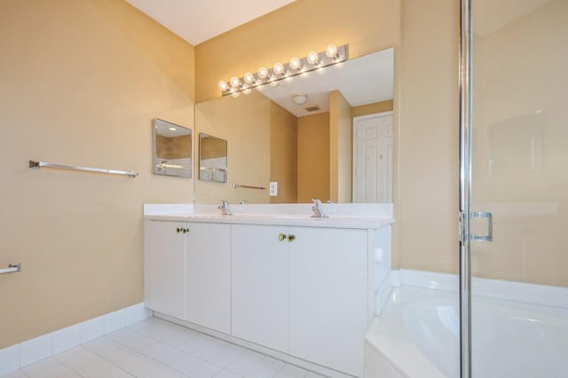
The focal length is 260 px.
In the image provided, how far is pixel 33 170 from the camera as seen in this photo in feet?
4.84

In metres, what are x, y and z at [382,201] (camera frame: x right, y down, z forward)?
(0.62, 0.08, 1.62)

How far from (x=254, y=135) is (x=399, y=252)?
4.65 feet

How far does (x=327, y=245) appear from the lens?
1.28m

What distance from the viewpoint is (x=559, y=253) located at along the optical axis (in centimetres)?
121

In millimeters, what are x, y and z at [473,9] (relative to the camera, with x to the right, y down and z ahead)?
(926, -878, 1255)

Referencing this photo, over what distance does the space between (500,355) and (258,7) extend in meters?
2.59

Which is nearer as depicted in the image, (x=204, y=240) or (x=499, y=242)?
(x=499, y=242)

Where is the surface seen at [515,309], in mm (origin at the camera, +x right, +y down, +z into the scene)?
(1081, 562, 1200)

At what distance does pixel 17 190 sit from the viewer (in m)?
1.41

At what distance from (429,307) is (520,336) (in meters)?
0.35

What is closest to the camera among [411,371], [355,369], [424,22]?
[411,371]

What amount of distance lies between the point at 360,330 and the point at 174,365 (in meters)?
1.06

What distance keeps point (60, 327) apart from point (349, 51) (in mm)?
2535

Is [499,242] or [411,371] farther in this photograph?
[499,242]

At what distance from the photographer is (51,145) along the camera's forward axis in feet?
5.07

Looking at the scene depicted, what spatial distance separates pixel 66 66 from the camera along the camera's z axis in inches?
63.5

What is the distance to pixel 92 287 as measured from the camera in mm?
1727

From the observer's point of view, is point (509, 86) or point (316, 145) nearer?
point (509, 86)

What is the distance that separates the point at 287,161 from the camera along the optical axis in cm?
198

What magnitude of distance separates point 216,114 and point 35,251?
5.26ft

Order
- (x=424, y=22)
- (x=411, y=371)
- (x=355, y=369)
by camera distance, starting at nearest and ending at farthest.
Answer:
(x=411, y=371) → (x=355, y=369) → (x=424, y=22)

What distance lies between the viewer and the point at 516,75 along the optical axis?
1.29 m
